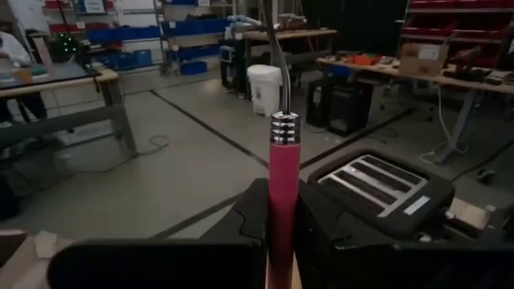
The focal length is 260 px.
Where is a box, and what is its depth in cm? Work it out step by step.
Location: (423, 56)
Edges: (423, 43), (423, 75)
Size in the image = 75 - 43 = 32 px
Physical size ≈ 29.0 cm
Depth = focal length × physical size / size in the image = 260 × 29.0 / 32 = 235.6 cm
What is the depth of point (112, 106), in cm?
247.5
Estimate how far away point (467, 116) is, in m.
2.494
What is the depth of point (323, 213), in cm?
7.3
